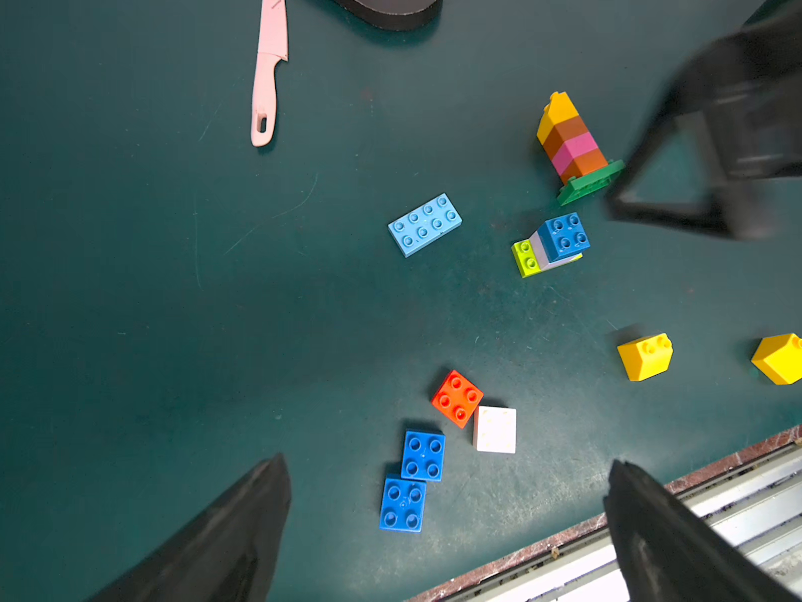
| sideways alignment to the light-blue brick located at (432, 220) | 1.5 cm left. |
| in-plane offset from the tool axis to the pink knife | 17.8 cm left / 14.2 cm up. |
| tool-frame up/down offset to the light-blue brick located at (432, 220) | 0.3 cm up. |
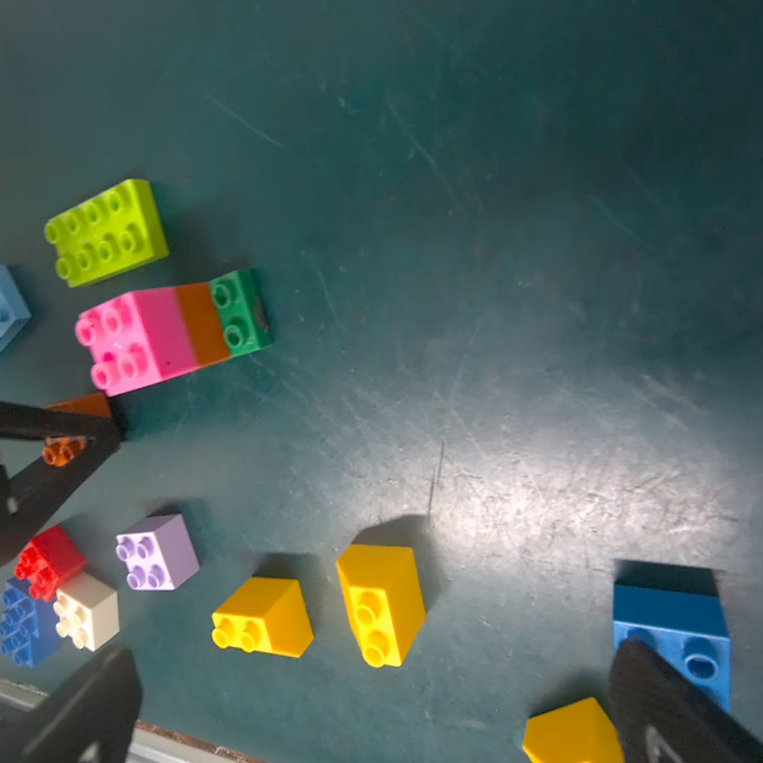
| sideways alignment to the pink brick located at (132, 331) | 8.6 cm left. |
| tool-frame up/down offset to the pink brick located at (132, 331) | 2.8 cm up. |
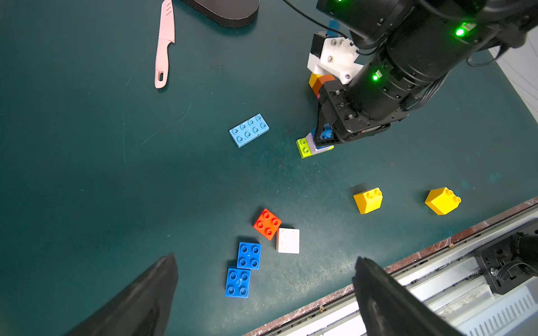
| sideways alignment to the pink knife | 18.8 cm left. |
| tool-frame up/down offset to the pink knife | 14.1 cm up. |
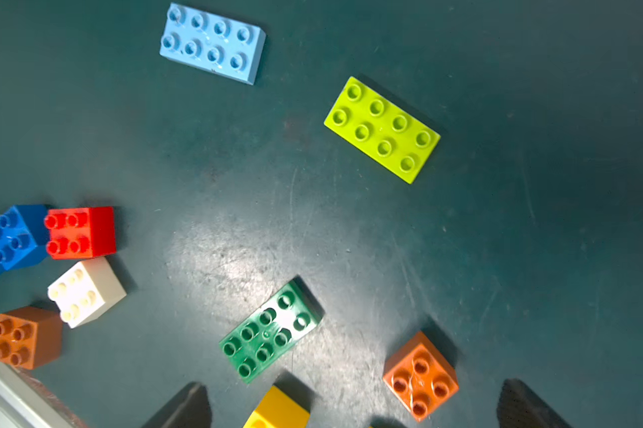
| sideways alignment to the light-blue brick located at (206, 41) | 9.2 cm left. |
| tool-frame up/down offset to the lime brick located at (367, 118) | 4.4 cm up. |
